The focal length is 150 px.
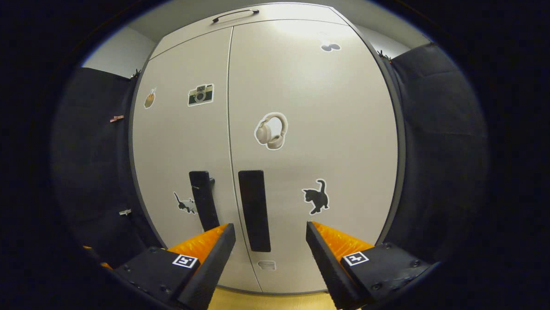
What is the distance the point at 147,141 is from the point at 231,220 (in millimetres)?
247

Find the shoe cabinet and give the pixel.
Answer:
[295, 80]

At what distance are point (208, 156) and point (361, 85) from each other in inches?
10.58

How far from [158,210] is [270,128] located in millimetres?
316

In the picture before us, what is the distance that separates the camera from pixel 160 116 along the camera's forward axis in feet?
0.693

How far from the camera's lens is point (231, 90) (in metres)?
0.198

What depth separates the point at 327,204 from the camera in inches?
7.83

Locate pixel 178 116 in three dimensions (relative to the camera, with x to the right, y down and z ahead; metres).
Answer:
(-0.164, -0.077, 0.207)

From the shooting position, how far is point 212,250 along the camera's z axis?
0.081 metres

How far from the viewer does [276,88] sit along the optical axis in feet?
0.630

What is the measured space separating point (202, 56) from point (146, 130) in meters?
0.204

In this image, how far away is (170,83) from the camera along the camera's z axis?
8.06 inches

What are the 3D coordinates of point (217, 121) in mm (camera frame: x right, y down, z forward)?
(-84, -56, 203)

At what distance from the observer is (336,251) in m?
0.076

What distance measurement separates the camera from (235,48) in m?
0.191
